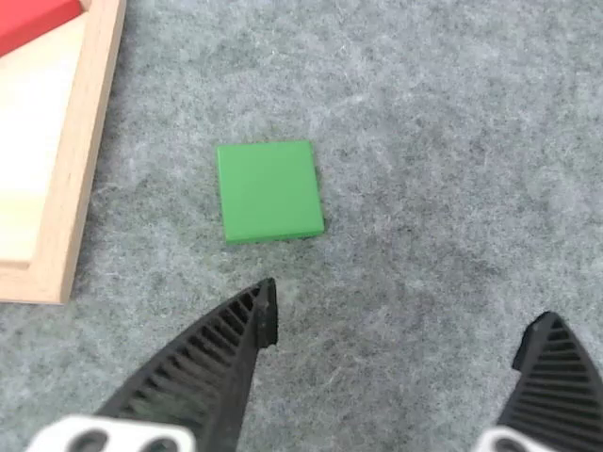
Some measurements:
The straight-line distance between the green square at pixel (x=270, y=191) and the tray at pixel (x=76, y=160) is 6.6 cm.
The green square at pixel (x=270, y=191) sits 15.6 cm from the camera.
The camera's distance to the tray at pixel (x=76, y=160) comes out to 14.5 cm.
The camera sees point (x=92, y=406) at a depth of 13.6 cm.
Point (x=555, y=190) appears at a camera distance of 18.6 cm.
Point (x=334, y=249) lies at a distance from point (x=520, y=297) of about 7.8 cm.
Looking through the camera, point (x=366, y=331) is about 15.7 cm away.
Point (x=481, y=377) sits 16.0 cm from the camera.
